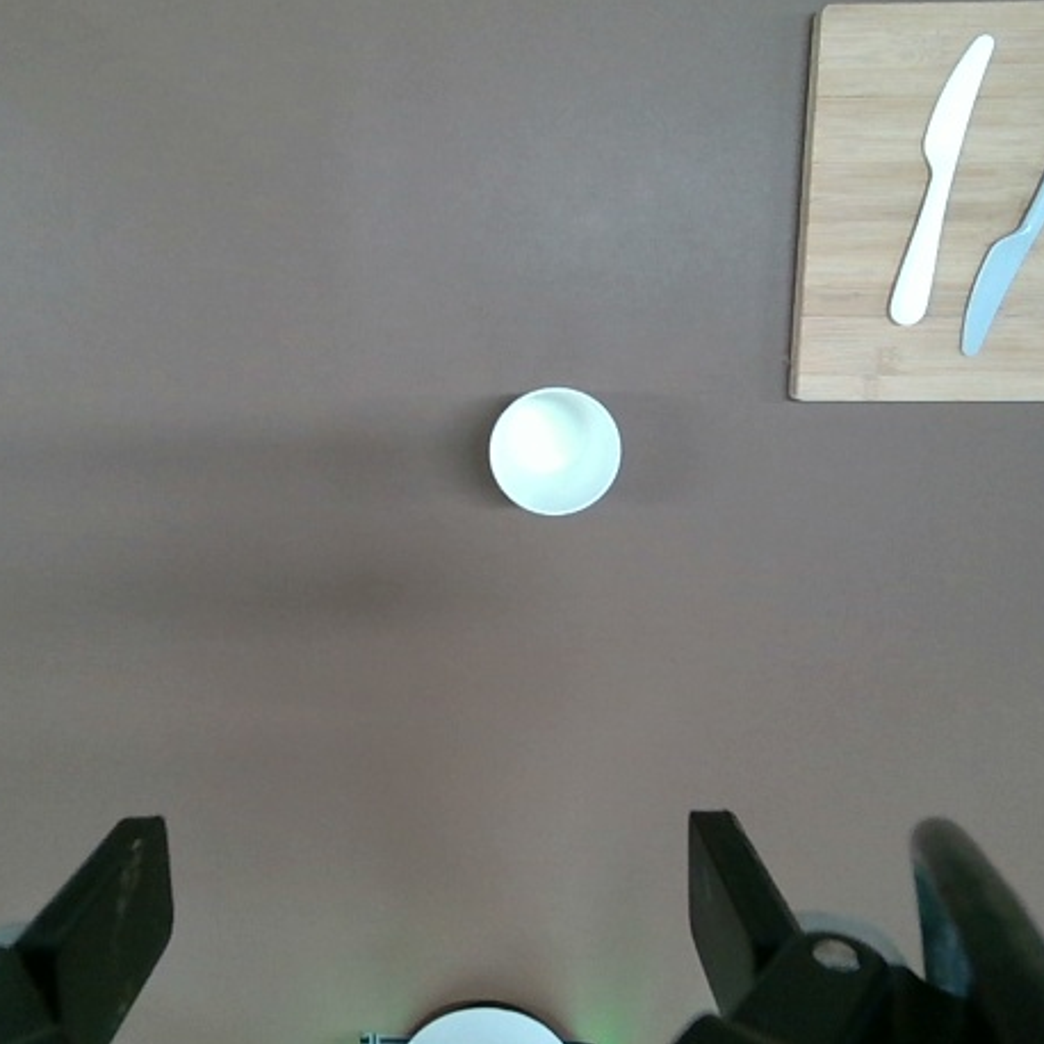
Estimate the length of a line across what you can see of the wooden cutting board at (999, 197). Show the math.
Real span ~ 24.1 cm
Opposite edges: (999, 3), (999, 400)
Span in the image = 400 - 3 = 397 px
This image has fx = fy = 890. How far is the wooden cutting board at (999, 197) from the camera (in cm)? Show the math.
Distance from the camera = focal length * real span / span in the image = 890 * 24.1 / 397 = 54.0 cm
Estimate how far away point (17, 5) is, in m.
0.542
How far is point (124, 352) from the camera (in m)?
0.588
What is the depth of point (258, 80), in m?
0.551
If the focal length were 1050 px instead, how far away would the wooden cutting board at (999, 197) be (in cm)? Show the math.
Distance from the camera = focal length * real span / span in the image = 1050 * 24.1 / 397 = 63.7 cm
